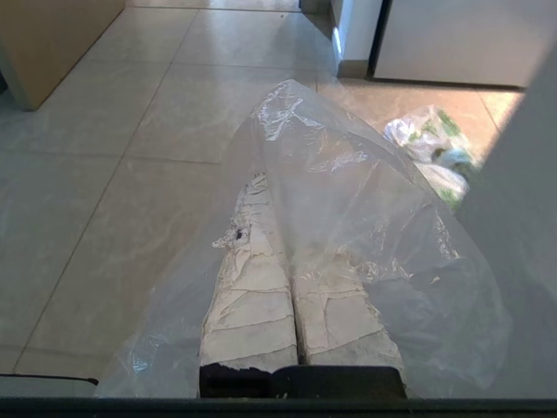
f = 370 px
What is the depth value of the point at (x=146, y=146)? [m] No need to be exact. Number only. 1.2
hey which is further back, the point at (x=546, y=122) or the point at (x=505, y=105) point at (x=505, y=105)
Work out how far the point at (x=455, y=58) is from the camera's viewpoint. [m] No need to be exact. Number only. 1.4
